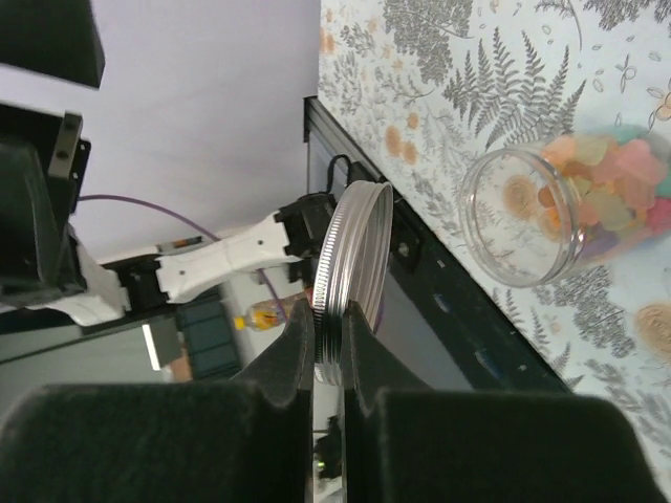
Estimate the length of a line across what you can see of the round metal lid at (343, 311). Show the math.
Physical size ≈ 7.3 cm
Edge pixels: (330, 384), (367, 183)
Apparent size = sqrt((367 - 330)^2 + (384 - 183)^2) = 204 px
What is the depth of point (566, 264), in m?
0.208
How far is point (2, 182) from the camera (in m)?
0.167
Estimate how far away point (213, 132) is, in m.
0.750
